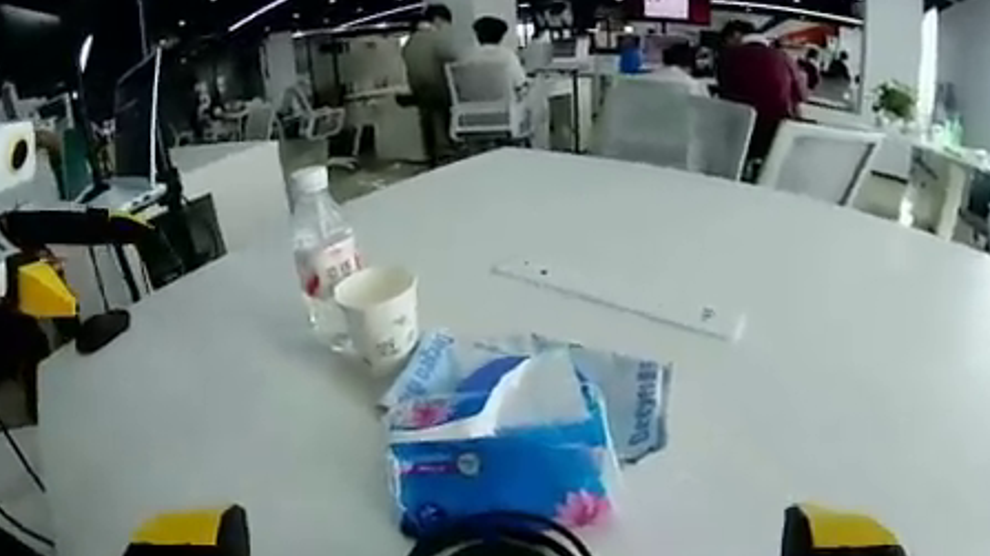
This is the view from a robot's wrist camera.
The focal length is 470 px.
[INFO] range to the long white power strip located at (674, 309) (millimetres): 483
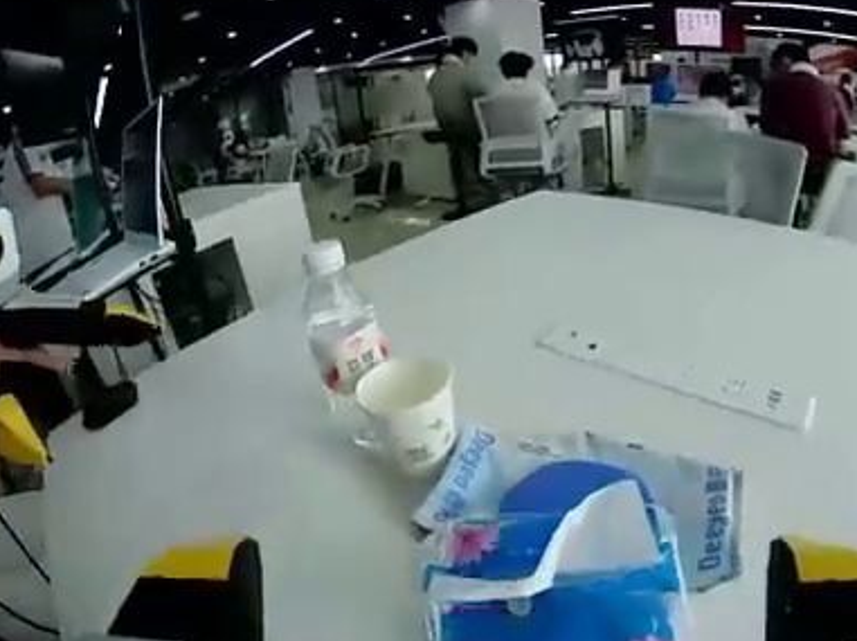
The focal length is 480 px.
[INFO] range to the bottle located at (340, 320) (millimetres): 358
